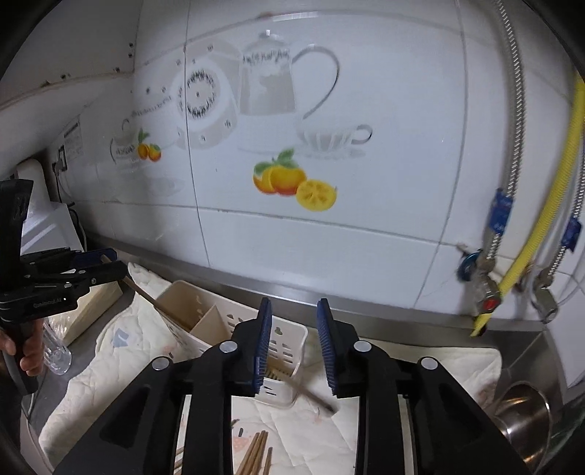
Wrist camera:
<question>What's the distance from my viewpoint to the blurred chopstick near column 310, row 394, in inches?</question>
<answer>The depth is 11.0 inches.</answer>
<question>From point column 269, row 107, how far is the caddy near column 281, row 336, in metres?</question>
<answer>Best guess: 0.261 metres.</answer>
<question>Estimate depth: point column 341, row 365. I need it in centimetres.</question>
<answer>7.3 centimetres from the camera.</answer>
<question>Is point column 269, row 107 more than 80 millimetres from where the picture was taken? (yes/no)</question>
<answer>Yes</answer>
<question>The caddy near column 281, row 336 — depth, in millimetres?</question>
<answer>Roughly 252 millimetres from the viewpoint.</answer>
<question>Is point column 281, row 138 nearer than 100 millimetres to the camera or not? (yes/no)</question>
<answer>No</answer>
